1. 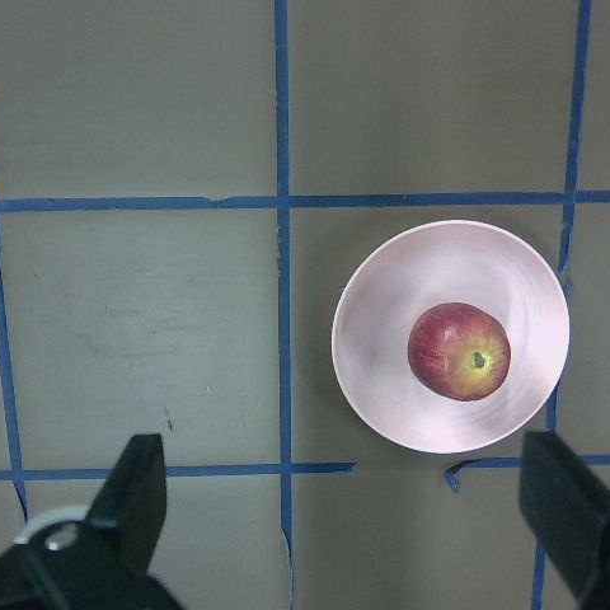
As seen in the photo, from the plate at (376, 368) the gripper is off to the left.
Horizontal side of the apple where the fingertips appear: left
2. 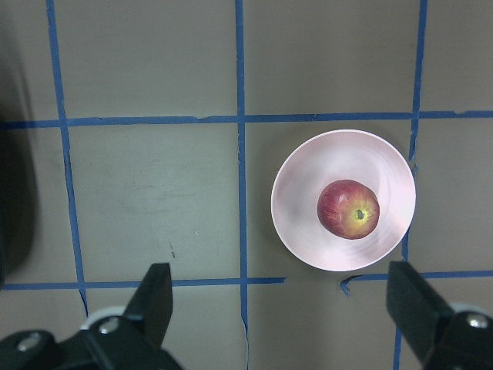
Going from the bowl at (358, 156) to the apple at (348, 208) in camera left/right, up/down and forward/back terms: 2.8cm to the left, 6.8cm down and 5.6cm back.
